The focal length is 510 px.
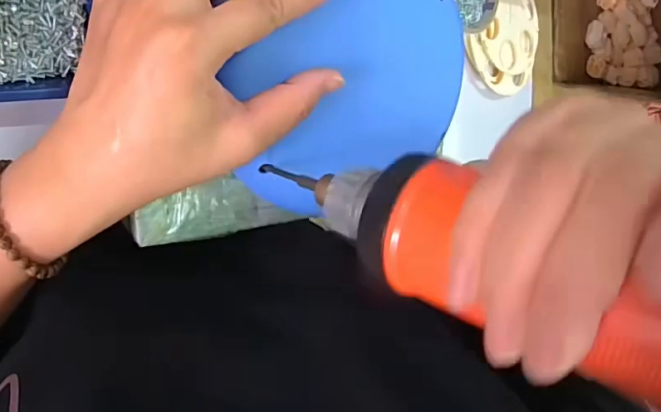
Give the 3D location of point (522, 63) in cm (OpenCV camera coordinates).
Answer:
(19.9, -13.5, 47.9)

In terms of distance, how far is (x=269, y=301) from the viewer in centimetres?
21.3

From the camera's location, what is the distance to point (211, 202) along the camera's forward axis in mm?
248

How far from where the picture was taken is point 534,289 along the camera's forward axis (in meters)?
0.10

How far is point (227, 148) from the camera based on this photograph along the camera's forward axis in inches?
7.28

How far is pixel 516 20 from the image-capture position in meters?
0.47

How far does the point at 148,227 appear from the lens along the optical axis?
0.23 meters

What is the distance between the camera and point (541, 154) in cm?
10.4

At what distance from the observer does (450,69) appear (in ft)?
0.86

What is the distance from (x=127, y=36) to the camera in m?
0.16
